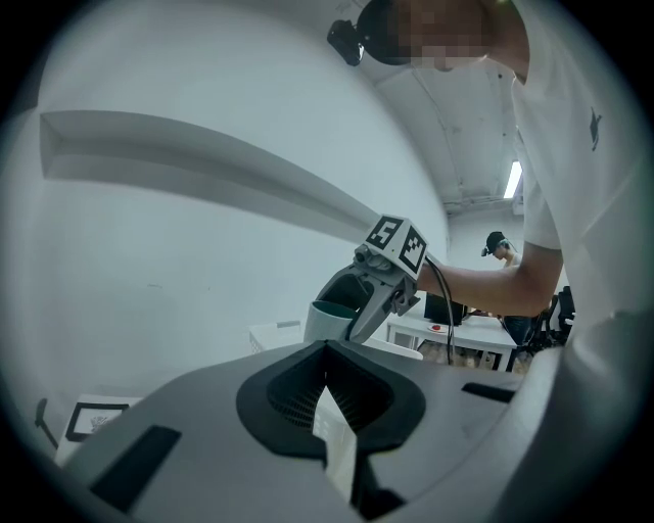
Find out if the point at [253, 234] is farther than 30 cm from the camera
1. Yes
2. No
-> 1. Yes
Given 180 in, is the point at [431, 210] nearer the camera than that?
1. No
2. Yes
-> 2. Yes
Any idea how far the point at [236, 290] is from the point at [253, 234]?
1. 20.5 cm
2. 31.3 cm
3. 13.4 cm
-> 1. 20.5 cm
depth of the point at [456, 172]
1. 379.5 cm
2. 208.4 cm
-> 2. 208.4 cm
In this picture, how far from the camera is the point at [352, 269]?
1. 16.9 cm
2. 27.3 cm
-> 2. 27.3 cm
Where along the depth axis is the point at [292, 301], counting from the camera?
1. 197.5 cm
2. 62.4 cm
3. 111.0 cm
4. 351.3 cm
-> 2. 62.4 cm
